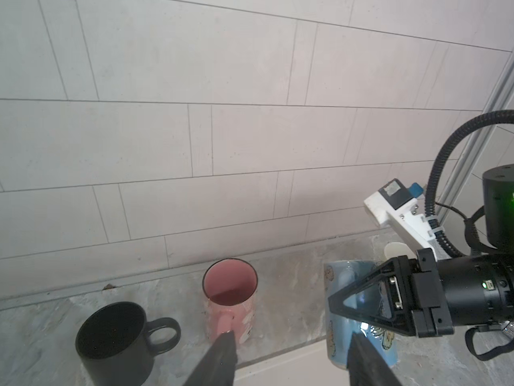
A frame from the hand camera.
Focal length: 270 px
The pink mug seen at (230, 280) is the target. Which way does the teal mug seen at (342, 271) have to move in the image to reach it, right or left?
left
to bring the teal mug seen at (342, 271) to the pink mug seen at (230, 280), closer to camera or farther from camera?
farther
